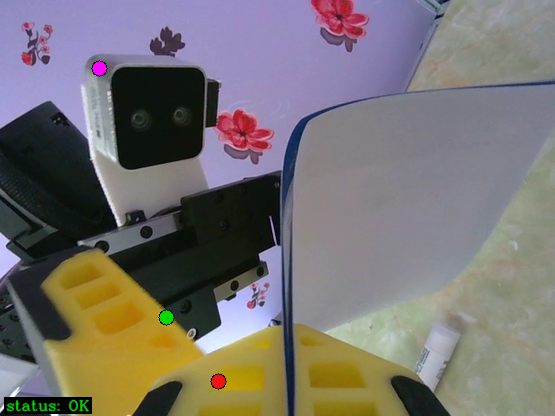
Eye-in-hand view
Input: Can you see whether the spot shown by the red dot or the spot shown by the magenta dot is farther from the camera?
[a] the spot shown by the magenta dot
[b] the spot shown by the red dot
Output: [a] the spot shown by the magenta dot
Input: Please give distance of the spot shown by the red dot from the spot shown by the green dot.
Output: 0.029 m
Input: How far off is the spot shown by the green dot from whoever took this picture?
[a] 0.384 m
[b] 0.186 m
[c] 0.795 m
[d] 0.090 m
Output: [d] 0.090 m
